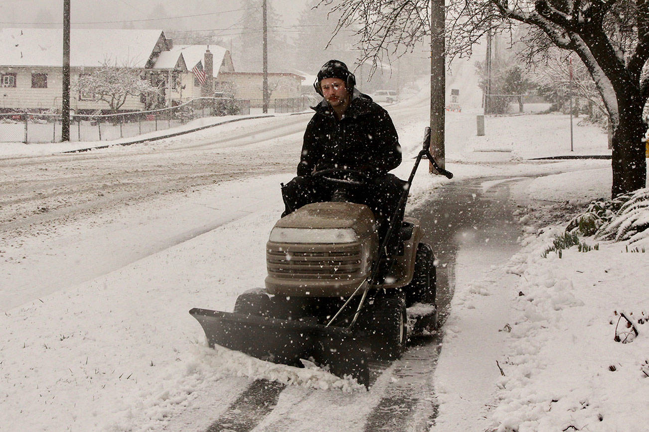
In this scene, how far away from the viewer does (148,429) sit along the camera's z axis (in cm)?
365

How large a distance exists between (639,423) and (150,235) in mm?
8000

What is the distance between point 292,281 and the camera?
4.23 m

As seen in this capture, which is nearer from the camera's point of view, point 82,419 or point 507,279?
point 82,419

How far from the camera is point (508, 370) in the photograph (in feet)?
14.2

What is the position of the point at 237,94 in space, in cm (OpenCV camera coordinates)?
(-908, -1273, 6538)

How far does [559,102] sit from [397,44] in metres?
38.3

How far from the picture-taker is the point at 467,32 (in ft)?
32.7

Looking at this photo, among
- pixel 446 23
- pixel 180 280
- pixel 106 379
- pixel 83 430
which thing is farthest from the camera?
pixel 446 23

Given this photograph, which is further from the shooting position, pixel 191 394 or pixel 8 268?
pixel 8 268

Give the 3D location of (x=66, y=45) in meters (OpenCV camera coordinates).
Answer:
(-10.20, -6.75, 24.77)

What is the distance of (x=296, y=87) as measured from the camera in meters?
69.6

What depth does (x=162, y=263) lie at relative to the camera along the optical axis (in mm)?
7758

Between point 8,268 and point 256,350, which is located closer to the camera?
point 256,350

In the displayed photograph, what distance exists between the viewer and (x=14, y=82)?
49.3 metres

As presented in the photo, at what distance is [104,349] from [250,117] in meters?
34.7

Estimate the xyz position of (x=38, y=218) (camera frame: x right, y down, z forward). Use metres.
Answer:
(-4.80, 0.05, 10.49)

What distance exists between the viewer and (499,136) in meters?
30.0

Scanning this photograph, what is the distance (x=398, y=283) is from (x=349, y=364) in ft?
2.95

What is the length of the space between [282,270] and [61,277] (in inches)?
178

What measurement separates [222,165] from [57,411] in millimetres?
14419

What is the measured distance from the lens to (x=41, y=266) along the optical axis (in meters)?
8.13

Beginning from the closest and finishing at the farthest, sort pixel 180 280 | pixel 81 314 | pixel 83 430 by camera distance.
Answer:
pixel 83 430
pixel 81 314
pixel 180 280
